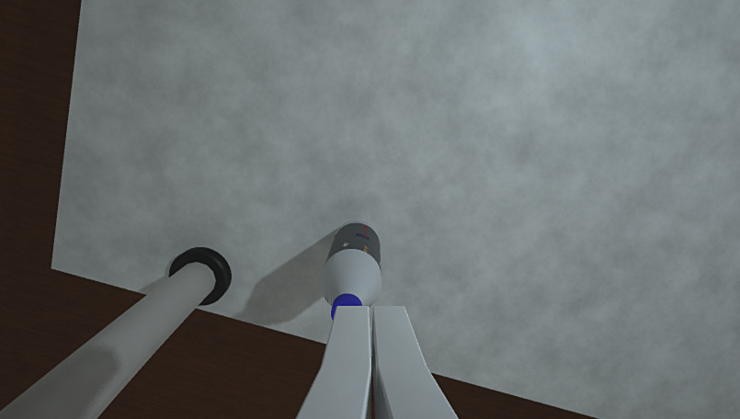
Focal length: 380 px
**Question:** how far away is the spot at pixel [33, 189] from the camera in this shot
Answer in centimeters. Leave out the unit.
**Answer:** 140.1

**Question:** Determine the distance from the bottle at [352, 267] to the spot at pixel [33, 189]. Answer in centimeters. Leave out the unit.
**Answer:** 159.7

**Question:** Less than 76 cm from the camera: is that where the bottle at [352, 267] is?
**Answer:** yes

